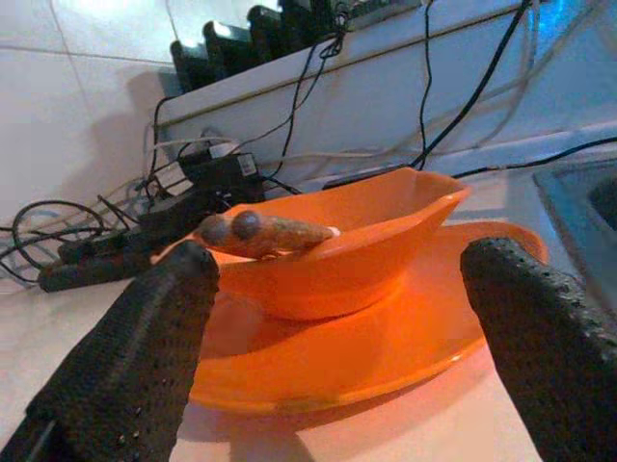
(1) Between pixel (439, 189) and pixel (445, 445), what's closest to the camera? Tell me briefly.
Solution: For pixel (439, 189) versus pixel (445, 445), closer to the camera is pixel (445, 445).
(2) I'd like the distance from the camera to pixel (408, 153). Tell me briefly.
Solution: Looking through the camera, pixel (408, 153) is about 55.6 cm away.
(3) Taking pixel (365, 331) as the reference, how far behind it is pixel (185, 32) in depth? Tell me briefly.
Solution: Taking pixel (365, 331) as the reference, pixel (185, 32) is farther away by 65.7 cm.
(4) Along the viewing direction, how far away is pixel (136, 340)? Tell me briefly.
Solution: Looking through the camera, pixel (136, 340) is about 6.4 cm away.
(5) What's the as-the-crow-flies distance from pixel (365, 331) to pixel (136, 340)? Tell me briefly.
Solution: In the real scene, pixel (365, 331) and pixel (136, 340) are separated by 15.1 cm, point to point.
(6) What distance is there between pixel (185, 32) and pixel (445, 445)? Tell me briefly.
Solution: As the crow flies, pixel (185, 32) to pixel (445, 445) is 94.8 cm.
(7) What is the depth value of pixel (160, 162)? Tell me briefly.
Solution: Pixel (160, 162) sits 70.2 cm from the camera.
